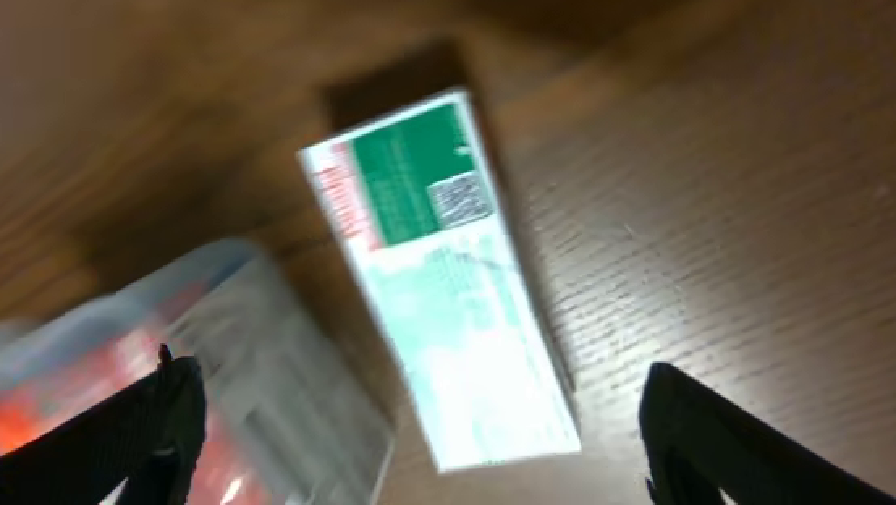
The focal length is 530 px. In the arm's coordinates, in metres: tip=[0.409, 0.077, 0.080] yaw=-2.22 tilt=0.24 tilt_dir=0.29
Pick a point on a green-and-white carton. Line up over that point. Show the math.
Green-and-white carton: at (400, 173)
Spot straight below the gripper: (469, 259)
Gap right in the image ≈ -0.022 m
Gap up in the image ≈ 0.026 m
Image right, in the arm's axes = (cos(yaw), sin(yaw)) = (cos(-2.22), sin(-2.22)) = (-0.605, -0.797)
Image up, in the arm's axes = (-sin(yaw), cos(yaw)) = (0.797, -0.605)
Move = gap right * image right + gap up * image up = -0.022 * (-0.605, -0.797) + 0.026 * (0.797, -0.605) = (0.034, 0.002) m
Target = tip + move = (0.409, 0.077) + (0.034, 0.002) = (0.443, 0.079) m
Length of the move = sqrt(0.034^2 + 0.002^2) = 0.034 m
Already lined up (within 0.02 m)? 0.034 >= 0.02, so no
